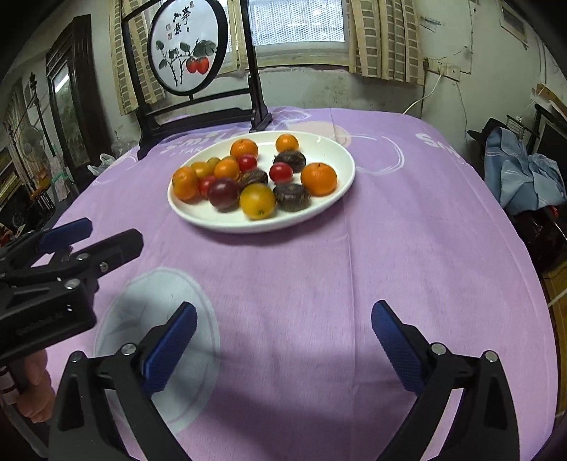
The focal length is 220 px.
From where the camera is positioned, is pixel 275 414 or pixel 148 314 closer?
pixel 275 414

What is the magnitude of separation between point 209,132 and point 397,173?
45.7 cm

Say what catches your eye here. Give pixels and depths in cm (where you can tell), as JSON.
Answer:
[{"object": "dark purple tomato", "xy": [224, 194], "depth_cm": 23.7}, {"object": "round painted screen", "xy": [186, 46]}, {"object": "white oval plate", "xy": [198, 212]}]

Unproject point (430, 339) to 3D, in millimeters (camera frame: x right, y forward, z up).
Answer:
(116, 133, -78)

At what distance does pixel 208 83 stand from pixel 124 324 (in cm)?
48.8

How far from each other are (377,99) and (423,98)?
0.250 meters

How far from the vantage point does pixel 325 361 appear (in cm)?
14.2

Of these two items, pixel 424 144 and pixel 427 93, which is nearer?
pixel 424 144

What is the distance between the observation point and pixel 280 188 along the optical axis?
0.243m

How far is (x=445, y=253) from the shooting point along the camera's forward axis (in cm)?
18.4

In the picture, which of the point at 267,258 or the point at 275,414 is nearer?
the point at 275,414

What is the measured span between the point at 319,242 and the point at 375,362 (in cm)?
12.9

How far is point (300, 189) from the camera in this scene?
23.8 cm

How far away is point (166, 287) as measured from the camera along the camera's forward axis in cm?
19.7

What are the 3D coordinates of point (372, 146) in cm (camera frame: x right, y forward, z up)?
(15.8, 34.3, 17.1)

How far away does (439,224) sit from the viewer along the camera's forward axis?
21.2cm

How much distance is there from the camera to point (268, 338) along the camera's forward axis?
0.158 meters

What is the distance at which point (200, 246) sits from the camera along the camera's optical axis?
0.231 metres
